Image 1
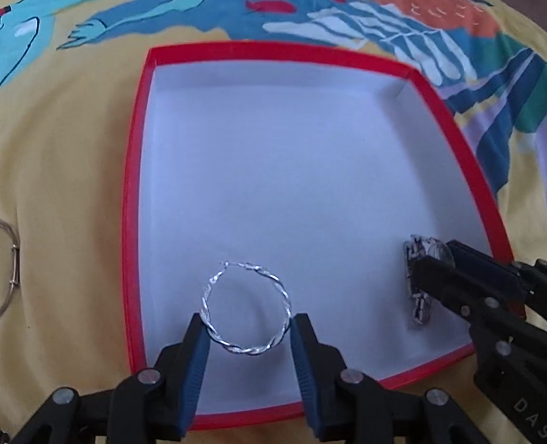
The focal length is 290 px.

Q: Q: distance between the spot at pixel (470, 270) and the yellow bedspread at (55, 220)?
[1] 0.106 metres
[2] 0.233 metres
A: [2] 0.233 metres
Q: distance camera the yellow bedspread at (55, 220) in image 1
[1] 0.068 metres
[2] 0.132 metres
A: [2] 0.132 metres
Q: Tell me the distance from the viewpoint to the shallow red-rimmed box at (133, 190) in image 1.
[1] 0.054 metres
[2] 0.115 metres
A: [2] 0.115 metres
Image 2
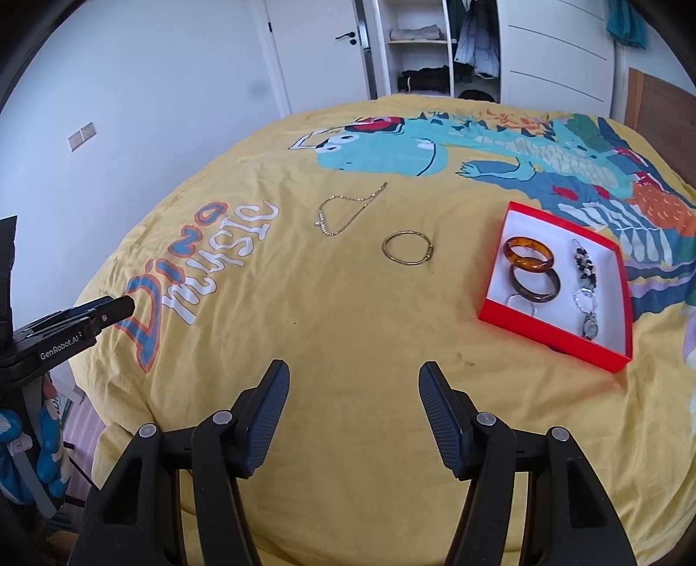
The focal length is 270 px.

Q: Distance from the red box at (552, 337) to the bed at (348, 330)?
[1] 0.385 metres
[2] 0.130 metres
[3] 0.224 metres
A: [3] 0.224 metres
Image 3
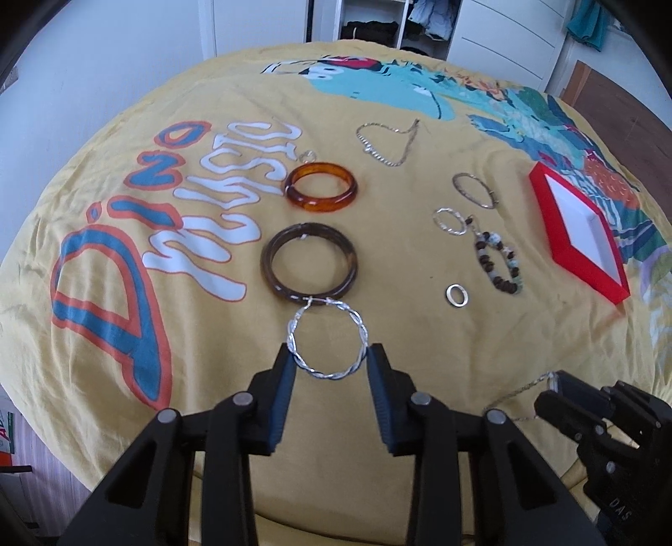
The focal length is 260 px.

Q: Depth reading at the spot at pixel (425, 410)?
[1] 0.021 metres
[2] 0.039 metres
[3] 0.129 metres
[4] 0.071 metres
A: [4] 0.071 metres
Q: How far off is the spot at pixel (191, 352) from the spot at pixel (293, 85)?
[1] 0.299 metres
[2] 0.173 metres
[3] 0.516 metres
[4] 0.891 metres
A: [3] 0.516 metres
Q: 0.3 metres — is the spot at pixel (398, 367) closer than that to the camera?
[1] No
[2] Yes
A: [2] Yes
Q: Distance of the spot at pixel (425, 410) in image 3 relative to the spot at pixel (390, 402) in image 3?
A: 0.012 metres
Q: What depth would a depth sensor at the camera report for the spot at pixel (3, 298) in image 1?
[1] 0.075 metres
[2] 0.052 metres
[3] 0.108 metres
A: [3] 0.108 metres
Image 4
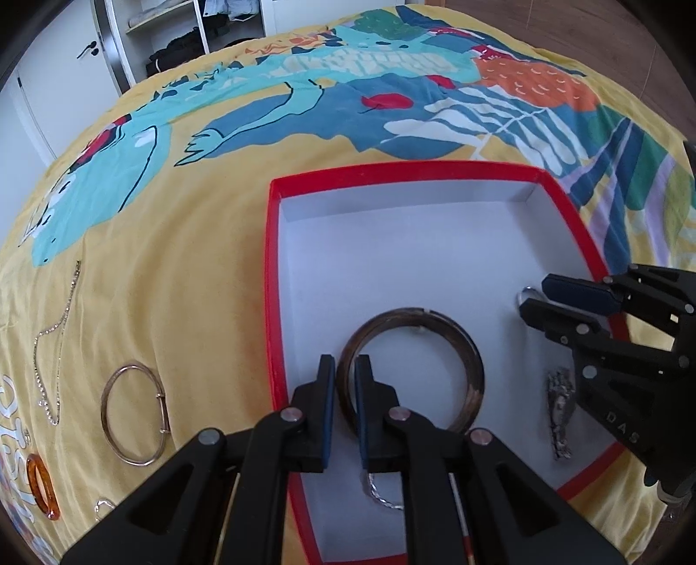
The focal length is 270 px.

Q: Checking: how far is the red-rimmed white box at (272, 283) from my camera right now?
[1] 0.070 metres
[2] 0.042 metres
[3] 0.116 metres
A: [3] 0.116 metres
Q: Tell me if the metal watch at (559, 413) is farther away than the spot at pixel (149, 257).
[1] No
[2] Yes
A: [1] No
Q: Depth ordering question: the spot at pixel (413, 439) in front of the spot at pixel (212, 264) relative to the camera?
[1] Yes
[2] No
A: [1] Yes
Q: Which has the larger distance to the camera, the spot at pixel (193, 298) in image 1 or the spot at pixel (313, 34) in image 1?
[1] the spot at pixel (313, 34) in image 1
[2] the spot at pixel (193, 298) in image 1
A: [1] the spot at pixel (313, 34) in image 1
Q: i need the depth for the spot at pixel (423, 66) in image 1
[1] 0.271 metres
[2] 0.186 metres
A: [1] 0.271 metres
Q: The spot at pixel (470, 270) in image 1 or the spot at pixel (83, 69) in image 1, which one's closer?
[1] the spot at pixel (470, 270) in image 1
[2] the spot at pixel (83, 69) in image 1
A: [1] the spot at pixel (470, 270) in image 1
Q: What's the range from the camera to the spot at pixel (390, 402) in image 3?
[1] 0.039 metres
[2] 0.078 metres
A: [2] 0.078 metres
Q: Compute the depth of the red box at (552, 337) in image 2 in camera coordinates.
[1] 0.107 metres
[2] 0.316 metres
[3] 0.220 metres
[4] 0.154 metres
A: [3] 0.220 metres
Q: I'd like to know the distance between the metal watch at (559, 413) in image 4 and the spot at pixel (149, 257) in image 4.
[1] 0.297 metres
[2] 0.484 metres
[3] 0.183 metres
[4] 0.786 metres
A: [1] 0.297 metres
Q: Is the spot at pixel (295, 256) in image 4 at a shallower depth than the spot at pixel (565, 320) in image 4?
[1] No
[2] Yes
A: [1] No
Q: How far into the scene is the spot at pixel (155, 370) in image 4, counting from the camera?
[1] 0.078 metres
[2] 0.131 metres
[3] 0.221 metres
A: [2] 0.131 metres
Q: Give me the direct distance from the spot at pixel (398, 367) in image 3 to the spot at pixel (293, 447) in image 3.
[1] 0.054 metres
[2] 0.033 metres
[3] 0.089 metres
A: [3] 0.089 metres
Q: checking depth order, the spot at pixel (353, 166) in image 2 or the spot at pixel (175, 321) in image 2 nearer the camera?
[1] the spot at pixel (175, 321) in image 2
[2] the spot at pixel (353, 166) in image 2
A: [1] the spot at pixel (175, 321) in image 2
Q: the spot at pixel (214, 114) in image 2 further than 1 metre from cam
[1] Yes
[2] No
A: [1] Yes
